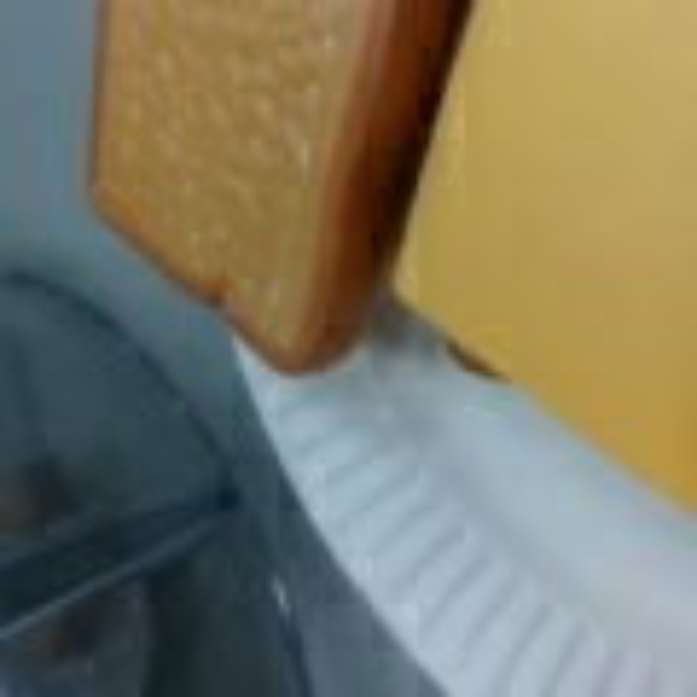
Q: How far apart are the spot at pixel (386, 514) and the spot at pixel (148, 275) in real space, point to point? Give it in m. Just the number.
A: 0.110
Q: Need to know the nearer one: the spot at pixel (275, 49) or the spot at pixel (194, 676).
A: spot at pixel (275, 49)
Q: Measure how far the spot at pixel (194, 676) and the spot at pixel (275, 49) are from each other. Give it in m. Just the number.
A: 0.190
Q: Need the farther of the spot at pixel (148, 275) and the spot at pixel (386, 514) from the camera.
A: spot at pixel (148, 275)
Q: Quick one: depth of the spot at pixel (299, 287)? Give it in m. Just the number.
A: 0.155
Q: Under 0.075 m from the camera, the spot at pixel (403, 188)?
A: Nope
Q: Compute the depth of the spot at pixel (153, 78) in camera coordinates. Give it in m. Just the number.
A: 0.174
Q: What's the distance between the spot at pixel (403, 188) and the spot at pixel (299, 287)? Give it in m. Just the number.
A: 0.025
